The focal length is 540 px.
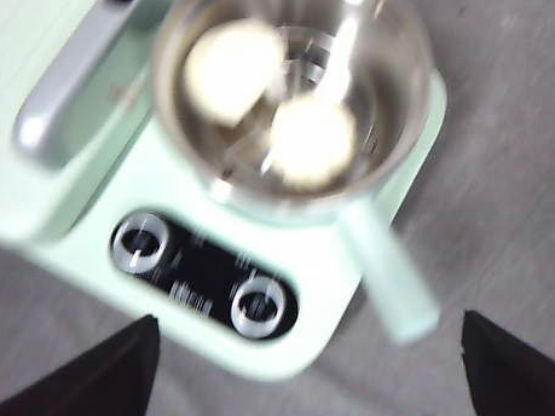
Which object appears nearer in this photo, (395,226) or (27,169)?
(27,169)

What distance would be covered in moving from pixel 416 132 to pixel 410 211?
145 millimetres

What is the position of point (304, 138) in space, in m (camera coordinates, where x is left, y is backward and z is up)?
(-0.016, -0.318, 0.041)

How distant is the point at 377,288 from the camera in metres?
0.299

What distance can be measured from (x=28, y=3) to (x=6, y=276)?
198 mm

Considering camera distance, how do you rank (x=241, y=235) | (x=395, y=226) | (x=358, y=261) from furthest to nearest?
(x=395, y=226) > (x=241, y=235) > (x=358, y=261)

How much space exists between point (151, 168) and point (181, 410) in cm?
17.6

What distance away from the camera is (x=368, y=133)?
32.2 cm

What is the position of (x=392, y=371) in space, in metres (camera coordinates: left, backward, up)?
(-0.085, -0.403, -0.122)

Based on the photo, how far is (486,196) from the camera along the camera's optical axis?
424 millimetres

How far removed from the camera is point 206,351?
0.360 meters

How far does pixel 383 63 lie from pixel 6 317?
12.84 inches

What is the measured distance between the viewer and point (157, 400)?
0.404 m

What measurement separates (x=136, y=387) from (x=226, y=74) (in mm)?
238

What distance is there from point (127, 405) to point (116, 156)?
286 mm

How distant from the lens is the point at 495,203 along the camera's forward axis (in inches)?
16.65

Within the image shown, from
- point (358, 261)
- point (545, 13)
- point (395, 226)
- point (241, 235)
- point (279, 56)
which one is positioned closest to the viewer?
point (358, 261)

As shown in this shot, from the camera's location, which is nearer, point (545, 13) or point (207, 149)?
point (207, 149)

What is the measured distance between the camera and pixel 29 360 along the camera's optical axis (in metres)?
0.412

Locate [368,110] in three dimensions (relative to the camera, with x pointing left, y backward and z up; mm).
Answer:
(-55, -326, 59)

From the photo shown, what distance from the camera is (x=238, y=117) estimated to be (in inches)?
12.91

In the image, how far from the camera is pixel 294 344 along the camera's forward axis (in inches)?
13.98

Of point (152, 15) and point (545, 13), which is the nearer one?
point (152, 15)
